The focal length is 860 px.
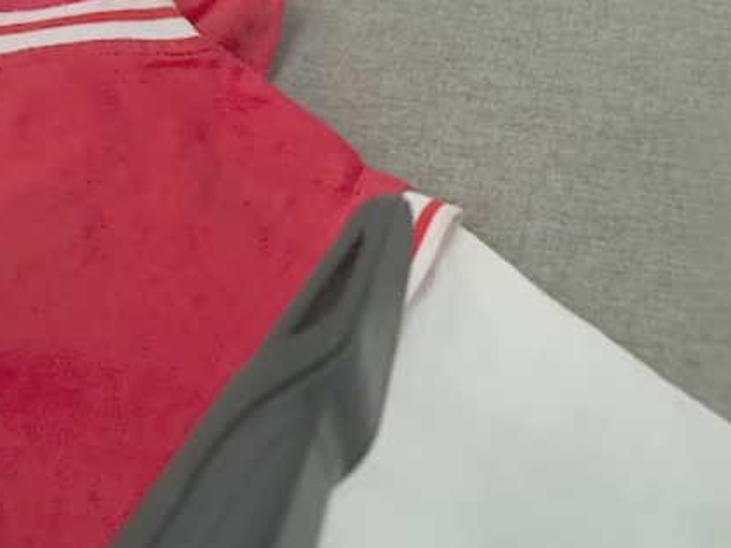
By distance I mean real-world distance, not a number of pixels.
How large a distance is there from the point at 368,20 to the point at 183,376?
136mm

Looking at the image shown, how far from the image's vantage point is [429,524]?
0.606 ft

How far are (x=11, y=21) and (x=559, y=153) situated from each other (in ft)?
0.50

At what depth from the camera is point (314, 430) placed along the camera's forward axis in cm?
8.2

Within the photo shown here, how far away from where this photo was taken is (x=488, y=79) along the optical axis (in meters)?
0.26

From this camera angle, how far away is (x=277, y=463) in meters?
0.08

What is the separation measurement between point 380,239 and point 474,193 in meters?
0.14

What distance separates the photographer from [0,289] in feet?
0.69

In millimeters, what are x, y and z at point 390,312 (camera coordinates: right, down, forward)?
(3, 4, 97)

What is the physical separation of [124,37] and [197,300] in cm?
7.9

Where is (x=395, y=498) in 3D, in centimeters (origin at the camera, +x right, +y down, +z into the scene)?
(0.7, 4.7, 18.8)

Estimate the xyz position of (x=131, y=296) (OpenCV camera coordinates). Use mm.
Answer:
(-51, 4, 210)

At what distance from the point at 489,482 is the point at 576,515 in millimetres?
20

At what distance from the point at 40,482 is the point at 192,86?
0.10m

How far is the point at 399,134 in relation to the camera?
24.8 centimetres

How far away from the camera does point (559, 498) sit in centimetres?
18.4

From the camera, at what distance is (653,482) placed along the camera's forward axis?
0.18 metres

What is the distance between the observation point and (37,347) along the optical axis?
0.20 metres
